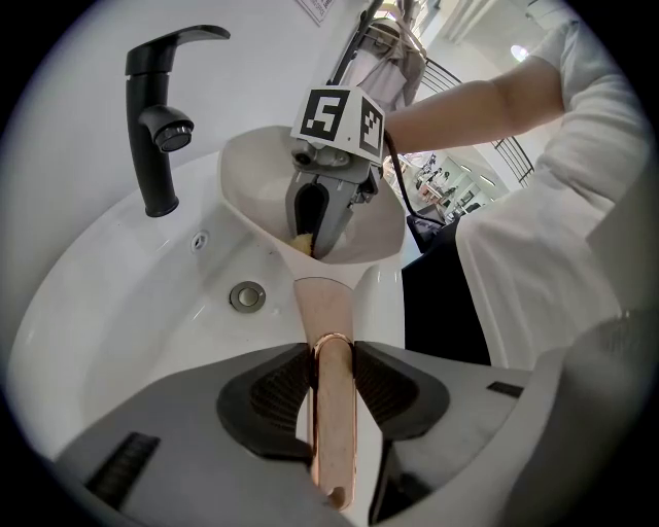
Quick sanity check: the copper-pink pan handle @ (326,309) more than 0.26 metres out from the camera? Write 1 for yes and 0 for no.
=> 0
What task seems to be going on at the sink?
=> cleaning a pan
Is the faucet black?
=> Yes, the faucet is black.
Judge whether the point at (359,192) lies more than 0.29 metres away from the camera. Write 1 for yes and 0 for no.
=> 0
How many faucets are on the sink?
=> one
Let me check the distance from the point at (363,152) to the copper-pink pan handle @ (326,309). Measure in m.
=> 0.143
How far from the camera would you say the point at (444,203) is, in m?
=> 3.596
